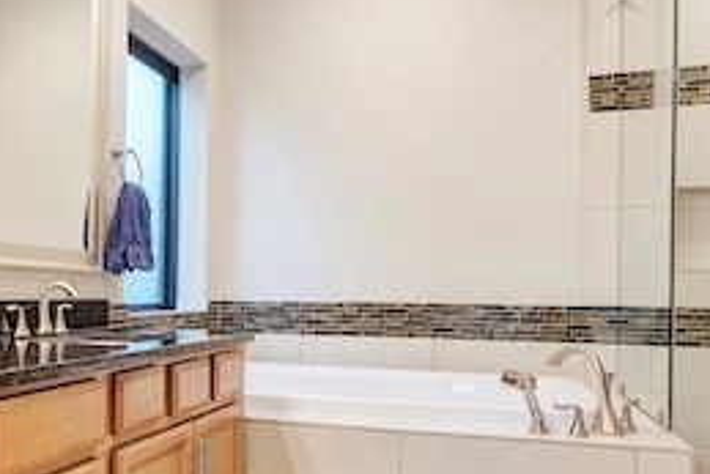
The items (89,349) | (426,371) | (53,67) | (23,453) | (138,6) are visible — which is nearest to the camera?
(23,453)

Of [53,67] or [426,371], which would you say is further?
[426,371]

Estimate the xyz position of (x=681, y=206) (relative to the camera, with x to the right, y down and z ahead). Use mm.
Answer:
(1119, -97, 3159)

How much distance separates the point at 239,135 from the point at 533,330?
1529 millimetres

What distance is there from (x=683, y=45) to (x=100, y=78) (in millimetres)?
2146

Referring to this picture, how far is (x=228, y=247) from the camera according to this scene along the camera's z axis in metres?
3.59

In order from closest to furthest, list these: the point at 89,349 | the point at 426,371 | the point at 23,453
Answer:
1. the point at 23,453
2. the point at 89,349
3. the point at 426,371

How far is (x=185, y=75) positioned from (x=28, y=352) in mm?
2278

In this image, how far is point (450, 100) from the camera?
3.51 metres

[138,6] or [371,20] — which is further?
[371,20]

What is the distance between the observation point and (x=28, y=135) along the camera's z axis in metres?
2.06

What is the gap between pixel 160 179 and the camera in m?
3.44

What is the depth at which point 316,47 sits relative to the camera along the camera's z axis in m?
3.60

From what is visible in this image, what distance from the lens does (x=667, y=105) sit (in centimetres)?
316

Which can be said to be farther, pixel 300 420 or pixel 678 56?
pixel 678 56

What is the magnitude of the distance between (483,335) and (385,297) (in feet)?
1.40

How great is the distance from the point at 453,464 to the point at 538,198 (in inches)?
56.6

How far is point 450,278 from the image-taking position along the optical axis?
3.45 m

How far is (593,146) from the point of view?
3.42 m

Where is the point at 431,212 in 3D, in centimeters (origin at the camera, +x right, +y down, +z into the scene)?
(29, -10, 348)

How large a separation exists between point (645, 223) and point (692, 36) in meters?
0.69

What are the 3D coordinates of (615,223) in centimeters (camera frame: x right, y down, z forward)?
(98, -4, 341)

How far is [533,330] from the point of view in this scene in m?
3.39
